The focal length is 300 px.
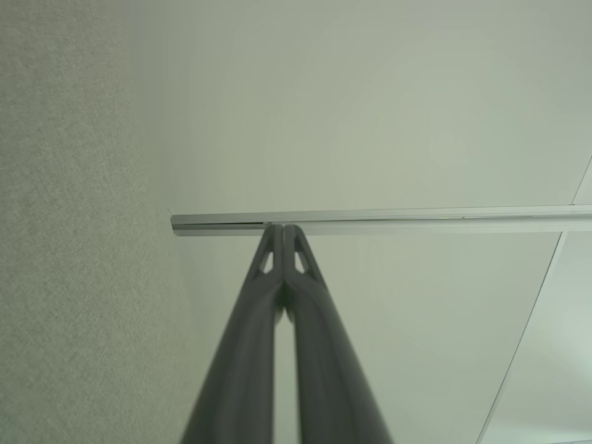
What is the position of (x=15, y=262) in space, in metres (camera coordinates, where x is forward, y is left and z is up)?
(0.169, 0.162, -0.024)

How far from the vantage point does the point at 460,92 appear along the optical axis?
63.0 cm

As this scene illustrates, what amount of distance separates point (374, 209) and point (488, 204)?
0.929 ft

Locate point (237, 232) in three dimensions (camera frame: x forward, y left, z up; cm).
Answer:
(79.3, 15.2, -2.6)

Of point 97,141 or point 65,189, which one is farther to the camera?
point 97,141

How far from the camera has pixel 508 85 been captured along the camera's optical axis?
0.623 metres

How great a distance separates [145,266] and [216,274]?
533 mm

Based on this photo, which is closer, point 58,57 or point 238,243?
point 58,57

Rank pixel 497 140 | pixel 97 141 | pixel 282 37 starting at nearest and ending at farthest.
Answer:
1. pixel 97 141
2. pixel 282 37
3. pixel 497 140

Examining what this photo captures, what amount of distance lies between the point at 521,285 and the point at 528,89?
54.7cm

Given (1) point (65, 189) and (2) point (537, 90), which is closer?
(1) point (65, 189)

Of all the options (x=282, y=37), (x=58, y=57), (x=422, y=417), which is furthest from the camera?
(x=422, y=417)

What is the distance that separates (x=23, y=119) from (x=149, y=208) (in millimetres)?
187

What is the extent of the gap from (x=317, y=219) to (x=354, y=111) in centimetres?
27.7

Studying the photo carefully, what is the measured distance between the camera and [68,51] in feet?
0.720

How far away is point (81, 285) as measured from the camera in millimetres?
225

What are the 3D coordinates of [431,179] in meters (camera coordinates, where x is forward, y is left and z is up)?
(0.726, -0.327, 0.103)

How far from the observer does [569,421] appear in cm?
107.0

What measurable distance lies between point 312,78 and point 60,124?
20.15 inches

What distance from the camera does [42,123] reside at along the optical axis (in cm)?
19.2

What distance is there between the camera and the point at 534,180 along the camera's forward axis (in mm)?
727

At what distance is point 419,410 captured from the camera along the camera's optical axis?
3.658ft

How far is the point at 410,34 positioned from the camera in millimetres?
578
